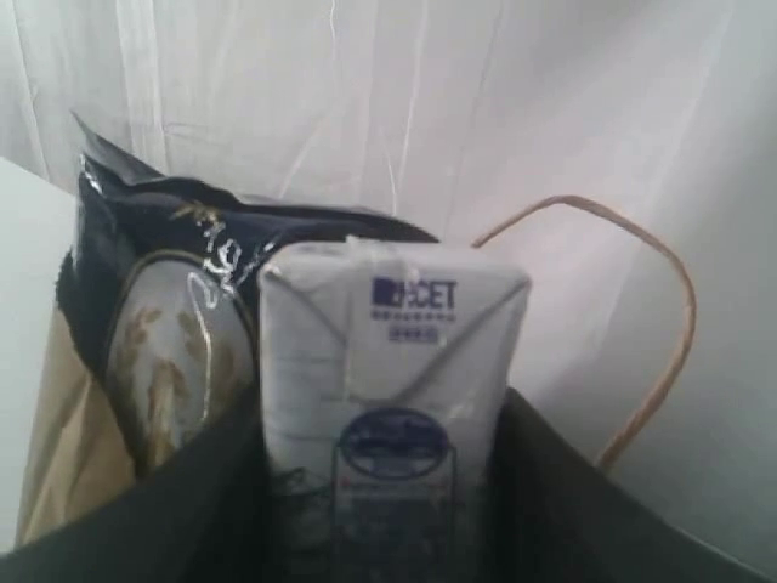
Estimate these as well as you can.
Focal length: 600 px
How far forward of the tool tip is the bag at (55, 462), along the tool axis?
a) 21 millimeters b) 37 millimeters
a)
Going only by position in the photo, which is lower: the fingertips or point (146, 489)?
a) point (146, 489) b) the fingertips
a)
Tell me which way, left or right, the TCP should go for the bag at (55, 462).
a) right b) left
b)
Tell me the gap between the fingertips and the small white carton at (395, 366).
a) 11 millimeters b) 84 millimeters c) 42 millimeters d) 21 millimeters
c)
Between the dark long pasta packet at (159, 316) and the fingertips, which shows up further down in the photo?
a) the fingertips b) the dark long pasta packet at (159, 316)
a)
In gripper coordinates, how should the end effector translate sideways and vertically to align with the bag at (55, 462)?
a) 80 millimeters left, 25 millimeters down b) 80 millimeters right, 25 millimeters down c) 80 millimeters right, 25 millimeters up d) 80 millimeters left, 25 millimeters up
a)
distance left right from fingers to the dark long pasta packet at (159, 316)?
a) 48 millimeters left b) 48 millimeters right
a)
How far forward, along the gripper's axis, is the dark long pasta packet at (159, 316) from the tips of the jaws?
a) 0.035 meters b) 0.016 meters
b)
